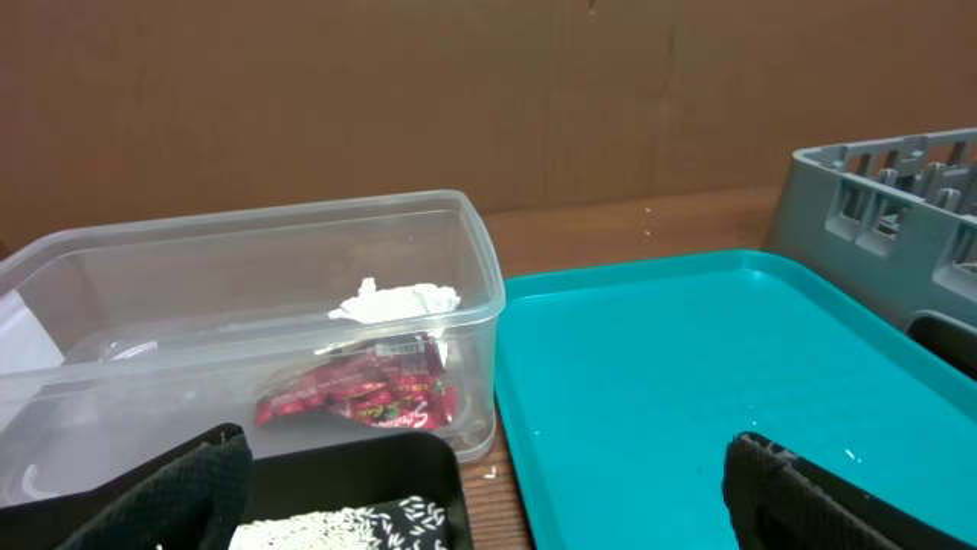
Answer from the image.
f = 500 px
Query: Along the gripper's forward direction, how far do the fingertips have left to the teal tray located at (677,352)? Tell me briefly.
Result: Approx. 24.3 cm.
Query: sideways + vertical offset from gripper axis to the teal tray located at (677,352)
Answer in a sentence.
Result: Shift 14.2 cm right and 14.6 cm down.
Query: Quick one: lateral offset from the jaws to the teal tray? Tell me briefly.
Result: Something like 14.2 cm right.
